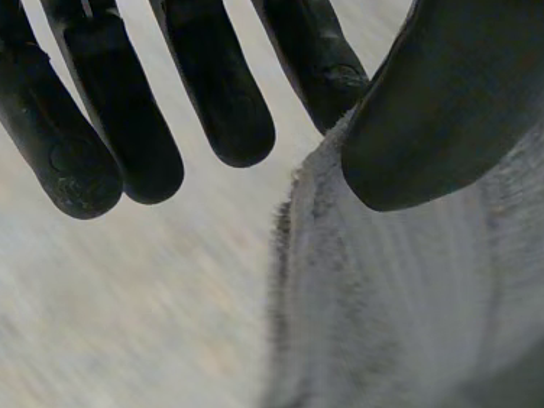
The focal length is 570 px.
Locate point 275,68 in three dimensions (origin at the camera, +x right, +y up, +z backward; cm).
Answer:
(0.3, 13.5, -56.9)

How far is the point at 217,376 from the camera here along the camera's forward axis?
535 millimetres

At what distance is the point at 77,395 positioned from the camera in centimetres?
51.1

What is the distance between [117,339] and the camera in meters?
0.522

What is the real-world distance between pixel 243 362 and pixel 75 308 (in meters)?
0.165

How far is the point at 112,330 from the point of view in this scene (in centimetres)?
52.1

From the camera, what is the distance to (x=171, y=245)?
53.7cm

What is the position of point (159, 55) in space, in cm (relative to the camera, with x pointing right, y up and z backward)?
(-11.0, 14.5, -55.0)

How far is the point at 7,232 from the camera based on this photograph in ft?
1.679

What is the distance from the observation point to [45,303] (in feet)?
1.682

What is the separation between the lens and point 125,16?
1.802 ft

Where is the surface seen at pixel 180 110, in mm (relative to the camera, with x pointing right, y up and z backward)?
(-89, 91, -549)

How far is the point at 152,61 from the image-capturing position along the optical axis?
54.9 centimetres
